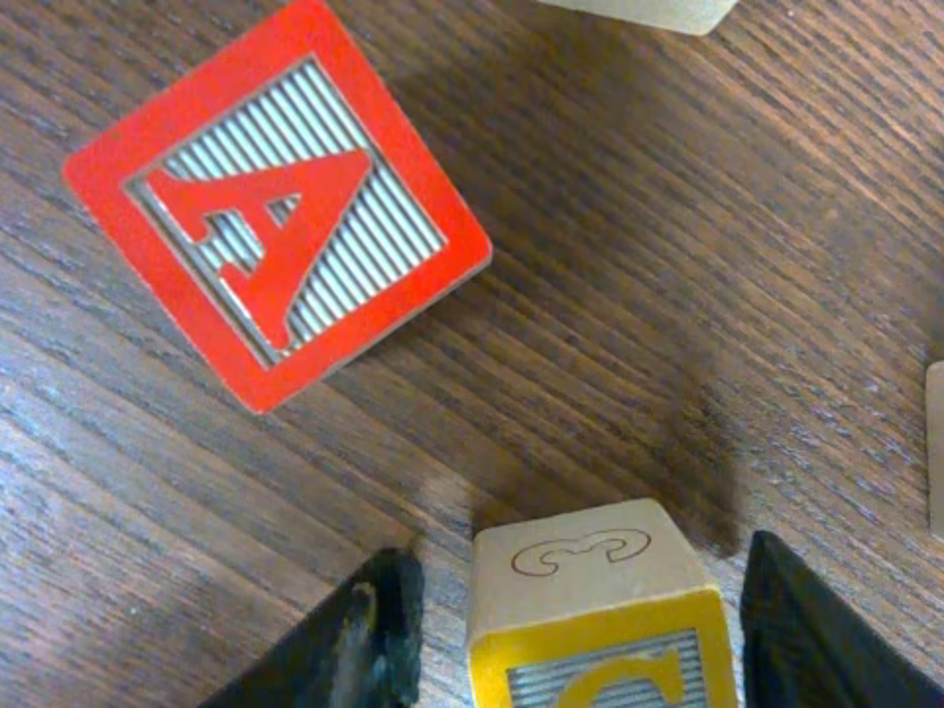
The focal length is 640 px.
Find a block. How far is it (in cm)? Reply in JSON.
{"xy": [594, 626], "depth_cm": 7.0}
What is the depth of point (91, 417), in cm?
9.2
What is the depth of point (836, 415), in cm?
10.3
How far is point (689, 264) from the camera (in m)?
0.10
